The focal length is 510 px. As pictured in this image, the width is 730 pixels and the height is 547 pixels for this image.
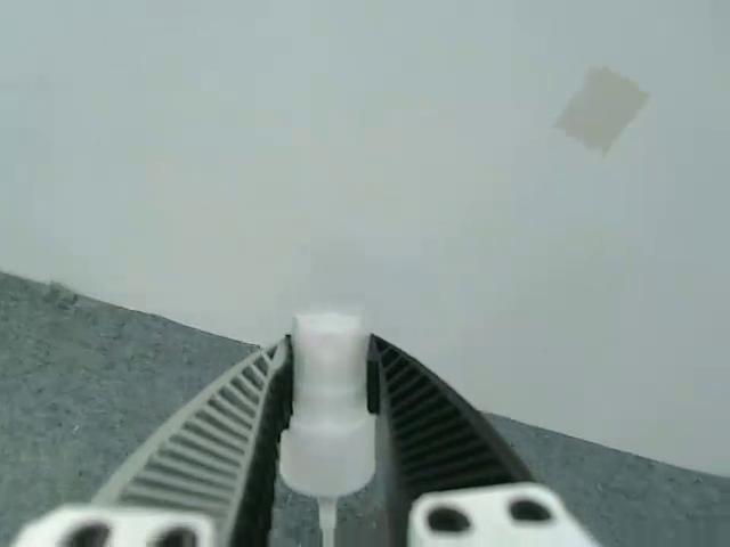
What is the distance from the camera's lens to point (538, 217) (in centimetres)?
52.3

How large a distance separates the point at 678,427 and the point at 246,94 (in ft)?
2.141

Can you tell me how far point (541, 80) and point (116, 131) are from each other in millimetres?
390

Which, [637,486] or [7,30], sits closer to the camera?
[7,30]

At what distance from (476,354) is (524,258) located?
0.132 metres

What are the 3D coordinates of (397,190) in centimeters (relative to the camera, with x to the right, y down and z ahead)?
(3.3, -8.6, 50.9)

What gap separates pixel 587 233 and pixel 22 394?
0.537 meters

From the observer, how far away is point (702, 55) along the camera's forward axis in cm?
45.5

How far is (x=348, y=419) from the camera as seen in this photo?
0.131 meters

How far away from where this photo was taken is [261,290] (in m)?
0.559

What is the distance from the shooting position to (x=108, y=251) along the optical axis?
53.7cm

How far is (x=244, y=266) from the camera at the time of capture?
545 millimetres

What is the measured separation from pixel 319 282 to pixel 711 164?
0.403 metres

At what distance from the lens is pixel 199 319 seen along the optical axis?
1.883 ft

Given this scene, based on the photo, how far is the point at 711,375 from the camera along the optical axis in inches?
24.47

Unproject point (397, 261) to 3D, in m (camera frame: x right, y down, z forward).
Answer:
(0.036, -0.017, 0.544)

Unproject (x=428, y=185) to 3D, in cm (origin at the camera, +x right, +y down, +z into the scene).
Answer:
(6.3, -9.1, 50.6)

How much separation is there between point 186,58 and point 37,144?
174mm

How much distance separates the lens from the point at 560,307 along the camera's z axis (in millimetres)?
573

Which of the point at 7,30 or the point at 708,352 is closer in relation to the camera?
the point at 7,30
